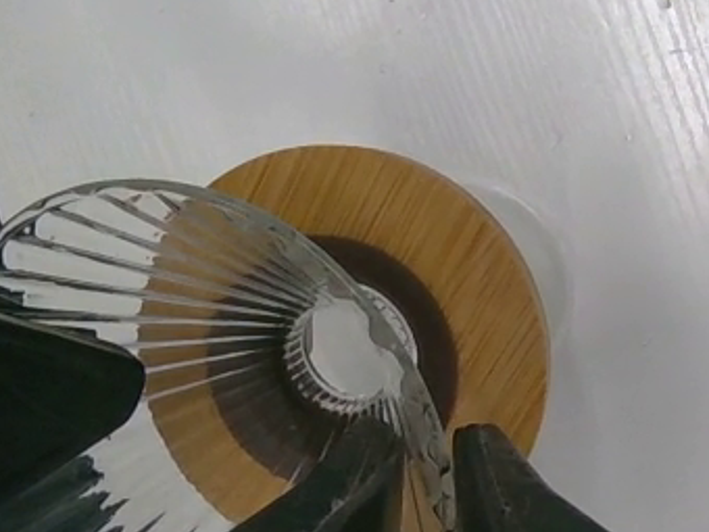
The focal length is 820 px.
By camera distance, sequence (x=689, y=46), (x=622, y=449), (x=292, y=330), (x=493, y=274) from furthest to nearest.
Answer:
(x=622, y=449)
(x=689, y=46)
(x=292, y=330)
(x=493, y=274)

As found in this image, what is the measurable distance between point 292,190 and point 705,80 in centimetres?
17.8

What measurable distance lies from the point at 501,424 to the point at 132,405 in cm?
7.7

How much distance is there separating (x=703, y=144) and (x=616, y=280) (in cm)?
5.8

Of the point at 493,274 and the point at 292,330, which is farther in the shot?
the point at 292,330

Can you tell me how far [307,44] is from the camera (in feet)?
1.093

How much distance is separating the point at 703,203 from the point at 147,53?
0.232 meters

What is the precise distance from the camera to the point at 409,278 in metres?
0.179

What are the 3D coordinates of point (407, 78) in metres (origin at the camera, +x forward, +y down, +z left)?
(0.321, -0.072, -0.021)

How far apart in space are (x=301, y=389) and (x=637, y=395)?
16.5 centimetres

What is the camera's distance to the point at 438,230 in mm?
176

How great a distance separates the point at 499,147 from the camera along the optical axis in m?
0.313

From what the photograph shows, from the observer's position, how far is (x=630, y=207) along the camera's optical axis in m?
0.299

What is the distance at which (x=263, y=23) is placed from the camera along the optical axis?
0.338m

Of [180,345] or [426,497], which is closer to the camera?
[426,497]

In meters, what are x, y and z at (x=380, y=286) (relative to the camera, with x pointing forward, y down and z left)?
(0.181, 0.005, -0.006)

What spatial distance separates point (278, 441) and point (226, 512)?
0.071 feet

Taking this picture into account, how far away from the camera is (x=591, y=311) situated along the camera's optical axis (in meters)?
0.309

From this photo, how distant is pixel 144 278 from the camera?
17.9cm

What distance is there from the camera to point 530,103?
1.005 feet

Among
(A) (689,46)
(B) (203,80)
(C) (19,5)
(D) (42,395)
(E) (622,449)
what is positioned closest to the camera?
(D) (42,395)

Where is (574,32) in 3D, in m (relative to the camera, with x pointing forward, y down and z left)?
(0.298, -0.085, -0.081)

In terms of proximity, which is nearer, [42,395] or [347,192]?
[42,395]
